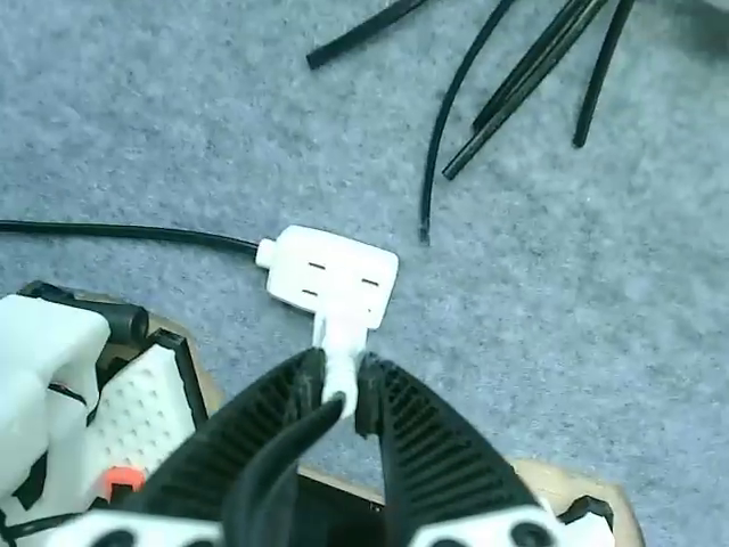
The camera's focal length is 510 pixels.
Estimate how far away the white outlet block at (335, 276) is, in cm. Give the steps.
Actual span ≈ 5.7 cm
Edge pixels: (258, 253), (391, 294)
Span in pixels = √((391 − 258)² + (294 − 253)²) = 139 px
Depth = focal length × actual span / span in pixels = 510 × 5.7 / 139 = 20.9 cm
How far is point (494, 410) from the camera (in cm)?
23.9
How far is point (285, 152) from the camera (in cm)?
20.5
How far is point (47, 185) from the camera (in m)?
0.214
